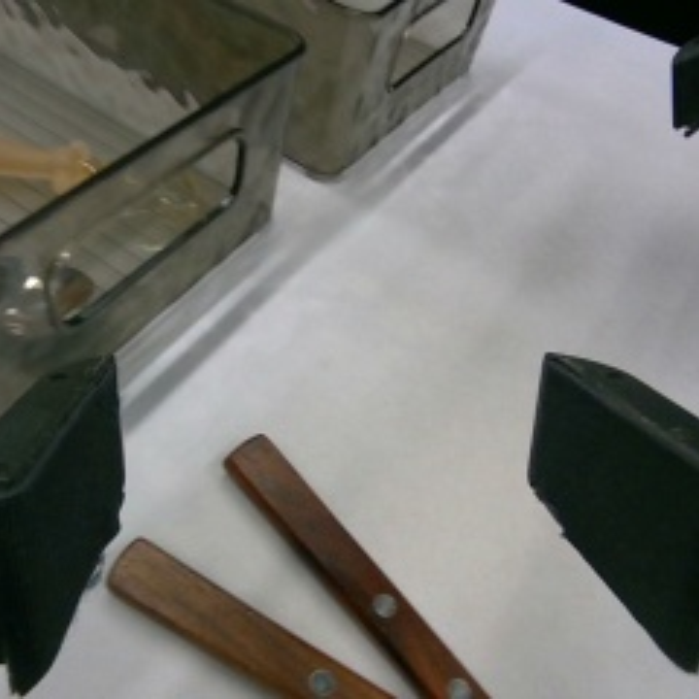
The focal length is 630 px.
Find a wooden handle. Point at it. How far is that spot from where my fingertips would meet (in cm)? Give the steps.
Where the fingertips would meet: pixel (332, 392), depth ≈ 11.4 cm
Wooden handle: pixel (269, 479), depth ≈ 18.7 cm
Ahead = object depth − fingertip depth = 18.7 − 11.4 = 7.3 cm
Right of the fingertips ≈ -1.3 cm
Down from the fingertips ≈ 3.1 cm
Total distance = √(ahead² + right² + down²) = √(7.3² + (-1.3)² + 3.1²) = 8.0 cm
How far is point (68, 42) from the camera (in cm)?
27.9
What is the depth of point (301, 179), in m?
0.28
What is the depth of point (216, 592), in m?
0.17
